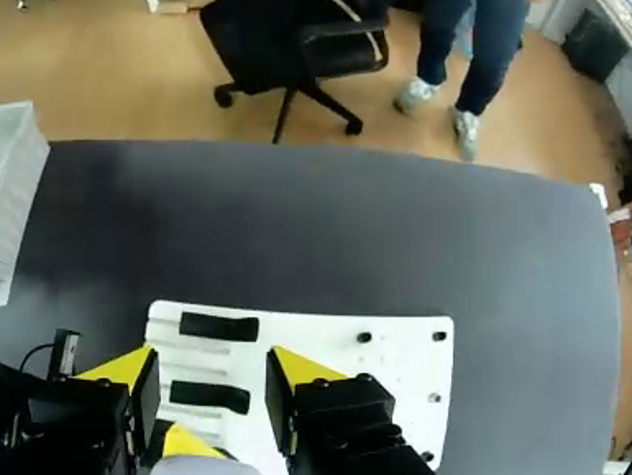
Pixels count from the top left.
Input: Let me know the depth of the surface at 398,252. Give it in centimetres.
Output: 35.5 centimetres
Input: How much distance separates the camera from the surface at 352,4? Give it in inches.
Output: 38.6 inches
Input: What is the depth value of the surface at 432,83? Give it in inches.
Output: 53.8 inches
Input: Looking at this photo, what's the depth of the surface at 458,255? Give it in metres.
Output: 0.366 metres
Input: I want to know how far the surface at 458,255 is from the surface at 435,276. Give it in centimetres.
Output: 4.1 centimetres
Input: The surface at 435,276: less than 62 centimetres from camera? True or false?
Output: True
